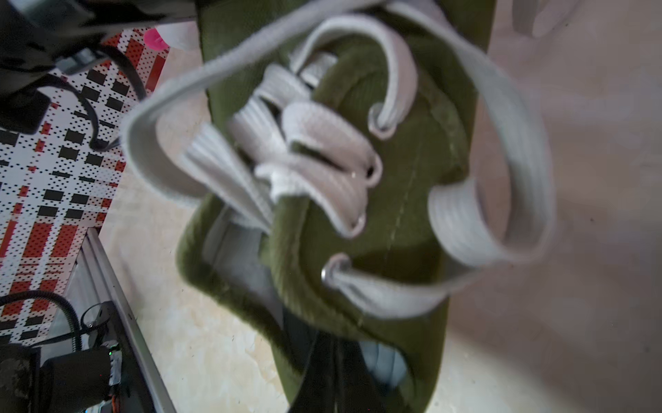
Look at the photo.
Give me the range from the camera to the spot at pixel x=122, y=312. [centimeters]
33.2 cm
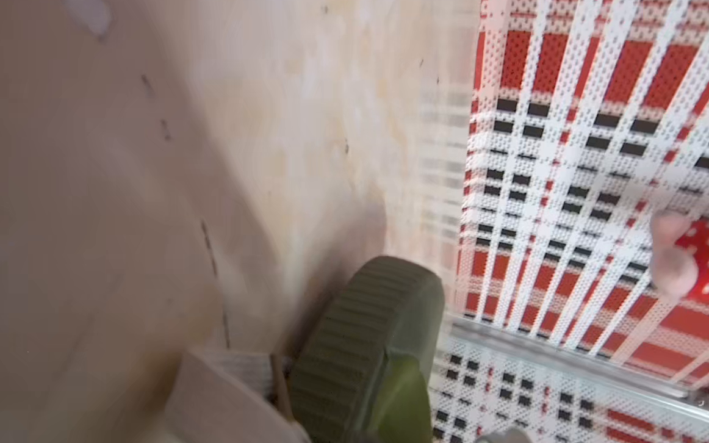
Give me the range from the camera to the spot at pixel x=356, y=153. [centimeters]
15.7 cm
